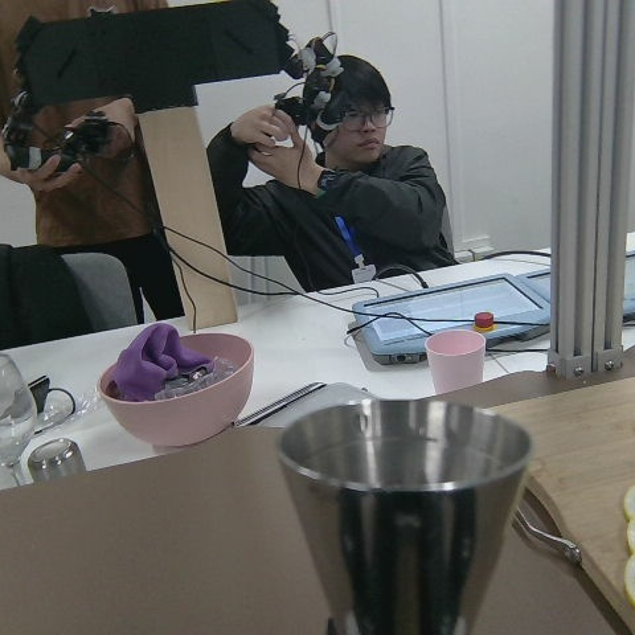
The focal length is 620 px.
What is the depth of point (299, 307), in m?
1.210
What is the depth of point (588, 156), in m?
0.533
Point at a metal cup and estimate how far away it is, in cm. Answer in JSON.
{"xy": [397, 512], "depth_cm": 13.5}
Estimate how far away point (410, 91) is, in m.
2.467
